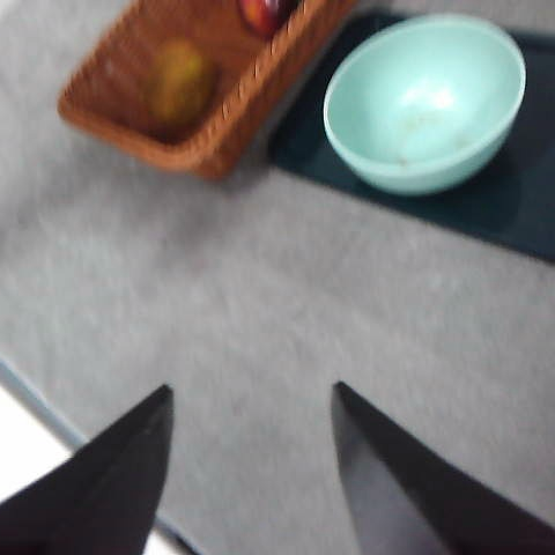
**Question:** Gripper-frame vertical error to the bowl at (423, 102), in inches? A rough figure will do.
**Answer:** 2 inches up

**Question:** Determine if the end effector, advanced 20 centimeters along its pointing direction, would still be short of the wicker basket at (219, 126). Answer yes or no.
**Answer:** yes

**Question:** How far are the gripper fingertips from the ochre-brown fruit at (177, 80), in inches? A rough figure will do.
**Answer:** about 15 inches

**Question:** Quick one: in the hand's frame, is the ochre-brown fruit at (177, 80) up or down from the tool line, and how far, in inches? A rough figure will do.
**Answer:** 3 inches up

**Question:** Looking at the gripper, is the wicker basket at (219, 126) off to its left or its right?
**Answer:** left

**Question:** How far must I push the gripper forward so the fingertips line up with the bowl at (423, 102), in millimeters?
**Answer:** about 301 millimeters

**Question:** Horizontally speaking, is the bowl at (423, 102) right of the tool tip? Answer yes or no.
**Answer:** yes

